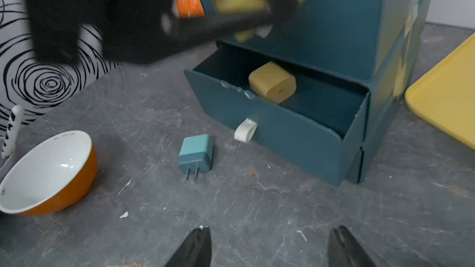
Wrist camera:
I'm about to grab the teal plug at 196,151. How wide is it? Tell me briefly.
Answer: Probably around 4.6 centimeters.
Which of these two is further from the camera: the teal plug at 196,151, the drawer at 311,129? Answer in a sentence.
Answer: My answer is the teal plug.
